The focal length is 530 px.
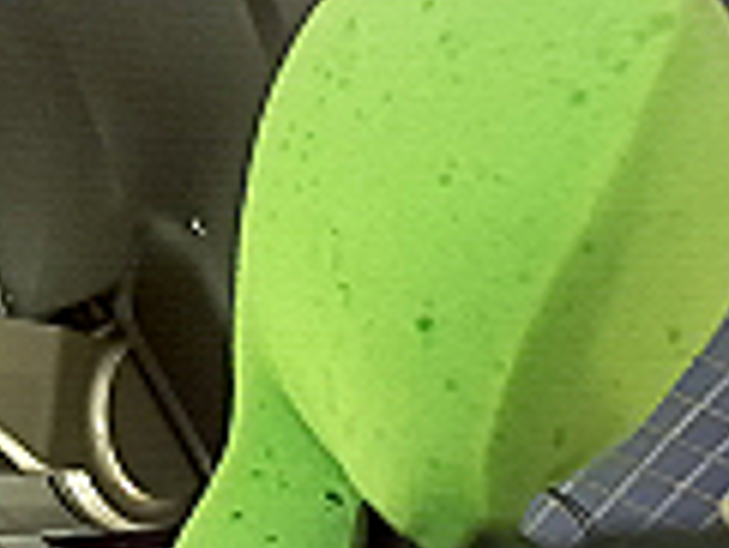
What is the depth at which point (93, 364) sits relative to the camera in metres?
0.287

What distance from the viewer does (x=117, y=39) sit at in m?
0.285

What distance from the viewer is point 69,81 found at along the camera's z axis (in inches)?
13.49

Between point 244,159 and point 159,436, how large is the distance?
0.170 meters

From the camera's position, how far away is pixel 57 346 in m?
0.274

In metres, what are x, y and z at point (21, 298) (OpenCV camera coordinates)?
(-0.280, 0.020, 0.407)

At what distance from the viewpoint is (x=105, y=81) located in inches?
11.60

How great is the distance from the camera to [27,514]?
0.956ft

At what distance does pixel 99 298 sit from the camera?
382 mm

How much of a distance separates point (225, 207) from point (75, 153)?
0.468 feet

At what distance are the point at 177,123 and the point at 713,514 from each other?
745 millimetres

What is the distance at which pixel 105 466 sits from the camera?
0.277 m

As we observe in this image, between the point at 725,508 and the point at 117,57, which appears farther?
the point at 725,508

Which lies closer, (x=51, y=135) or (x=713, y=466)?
(x=51, y=135)

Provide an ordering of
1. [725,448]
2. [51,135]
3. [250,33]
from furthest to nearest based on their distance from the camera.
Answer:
[725,448] > [51,135] > [250,33]

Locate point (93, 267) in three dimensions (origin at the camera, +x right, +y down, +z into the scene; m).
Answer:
(-0.201, -0.005, 0.375)

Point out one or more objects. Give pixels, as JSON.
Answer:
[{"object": "bright green sponge", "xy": [497, 249]}]

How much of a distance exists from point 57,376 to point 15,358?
0.077 feet
